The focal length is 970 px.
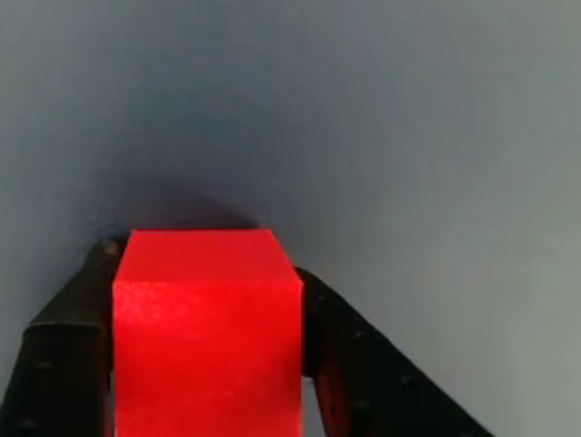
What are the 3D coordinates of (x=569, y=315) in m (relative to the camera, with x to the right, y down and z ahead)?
(0.054, 0.020, 0.180)

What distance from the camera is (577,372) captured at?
0.183 m

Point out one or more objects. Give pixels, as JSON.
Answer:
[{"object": "red cube", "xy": [204, 342]}]

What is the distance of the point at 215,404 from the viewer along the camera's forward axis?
0.125m

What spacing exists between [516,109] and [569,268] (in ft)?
0.108

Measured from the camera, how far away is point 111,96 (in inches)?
6.18

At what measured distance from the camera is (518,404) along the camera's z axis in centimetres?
18.2

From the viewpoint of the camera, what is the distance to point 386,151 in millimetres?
167

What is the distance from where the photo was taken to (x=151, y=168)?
161 millimetres

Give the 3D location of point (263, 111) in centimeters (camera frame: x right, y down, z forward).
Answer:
(-0.4, -1.8, 16.2)

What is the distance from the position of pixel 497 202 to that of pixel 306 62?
4.4cm

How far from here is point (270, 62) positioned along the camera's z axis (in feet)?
0.528

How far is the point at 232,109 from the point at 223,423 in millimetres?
58

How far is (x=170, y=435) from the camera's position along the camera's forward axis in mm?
124

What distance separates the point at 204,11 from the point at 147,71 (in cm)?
1.4
